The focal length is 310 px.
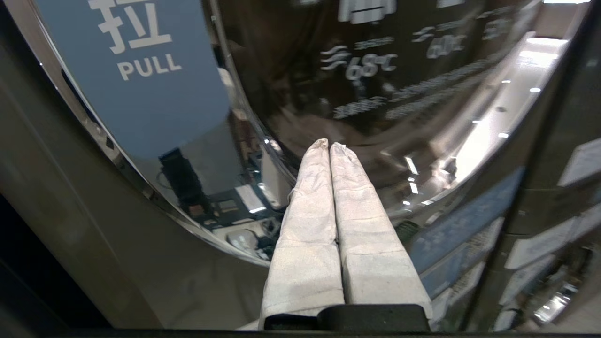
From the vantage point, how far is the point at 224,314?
316 mm

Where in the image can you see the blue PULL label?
[141, 71]

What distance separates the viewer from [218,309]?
307mm

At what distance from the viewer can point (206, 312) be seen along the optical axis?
302mm
